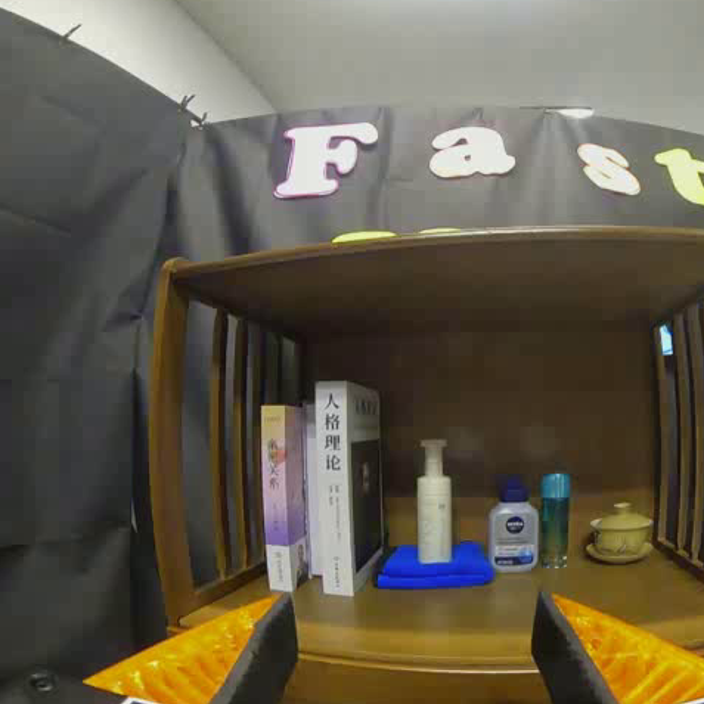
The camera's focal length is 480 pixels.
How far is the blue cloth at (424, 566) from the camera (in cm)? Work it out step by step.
Real size ≈ 12.8 cm
Edge pixels: (380, 570), (489, 561)
Size in pixels = sqrt((489 - 380)^2 + (570 - 561)^2) = 109 px
Distance = focal length * real size / size in pixels = 480 * 12.8 / 109 = 56.4 cm
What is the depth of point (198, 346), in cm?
94.9
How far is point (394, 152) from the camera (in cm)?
126.5
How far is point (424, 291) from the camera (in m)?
0.496
